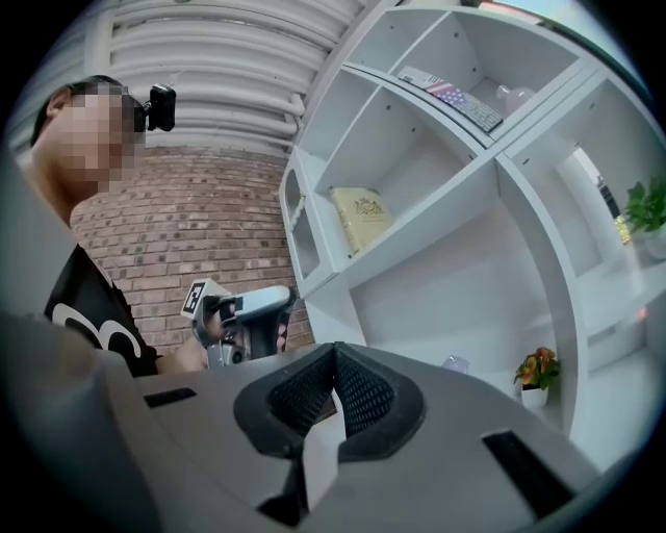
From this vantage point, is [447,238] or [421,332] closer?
[447,238]

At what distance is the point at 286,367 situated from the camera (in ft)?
0.233

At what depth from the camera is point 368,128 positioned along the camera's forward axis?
0.356 meters

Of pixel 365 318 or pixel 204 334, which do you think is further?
pixel 365 318

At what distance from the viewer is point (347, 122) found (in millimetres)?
555

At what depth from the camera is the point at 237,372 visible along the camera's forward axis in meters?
0.064

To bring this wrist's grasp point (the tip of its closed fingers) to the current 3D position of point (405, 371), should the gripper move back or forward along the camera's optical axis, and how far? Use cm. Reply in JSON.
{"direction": "back", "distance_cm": 4.0}

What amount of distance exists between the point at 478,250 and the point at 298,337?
0.774 meters

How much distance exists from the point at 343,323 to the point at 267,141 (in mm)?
1433

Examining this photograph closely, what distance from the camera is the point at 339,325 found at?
2.207 ft

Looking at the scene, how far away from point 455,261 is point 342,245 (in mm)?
363

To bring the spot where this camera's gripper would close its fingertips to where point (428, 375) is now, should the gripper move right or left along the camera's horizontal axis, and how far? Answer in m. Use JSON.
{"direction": "right", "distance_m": 0.052}

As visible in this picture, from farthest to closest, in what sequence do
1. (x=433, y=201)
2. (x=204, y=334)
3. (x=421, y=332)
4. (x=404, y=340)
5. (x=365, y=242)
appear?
1. (x=404, y=340)
2. (x=421, y=332)
3. (x=365, y=242)
4. (x=433, y=201)
5. (x=204, y=334)

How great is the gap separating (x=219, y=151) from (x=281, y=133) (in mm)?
511

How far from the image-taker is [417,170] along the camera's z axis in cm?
44.3

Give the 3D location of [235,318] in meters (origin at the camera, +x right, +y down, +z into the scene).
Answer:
(-0.123, 0.066, 0.174)

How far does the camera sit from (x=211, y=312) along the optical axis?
0.594 feet

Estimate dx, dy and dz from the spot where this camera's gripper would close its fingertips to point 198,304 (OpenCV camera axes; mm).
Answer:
(-181, 2, 69)

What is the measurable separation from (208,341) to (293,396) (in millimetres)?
173

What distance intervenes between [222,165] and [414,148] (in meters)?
1.192

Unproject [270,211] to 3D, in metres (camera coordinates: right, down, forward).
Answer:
(-0.398, -0.331, 0.912)

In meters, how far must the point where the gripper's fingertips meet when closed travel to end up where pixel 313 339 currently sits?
0.691

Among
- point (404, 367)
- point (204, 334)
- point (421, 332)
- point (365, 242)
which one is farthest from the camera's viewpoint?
point (421, 332)

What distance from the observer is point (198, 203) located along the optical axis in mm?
684

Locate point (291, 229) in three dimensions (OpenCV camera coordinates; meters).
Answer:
(-0.191, -0.161, 0.690)

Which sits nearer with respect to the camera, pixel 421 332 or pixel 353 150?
pixel 353 150

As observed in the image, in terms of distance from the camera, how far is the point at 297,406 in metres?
0.065
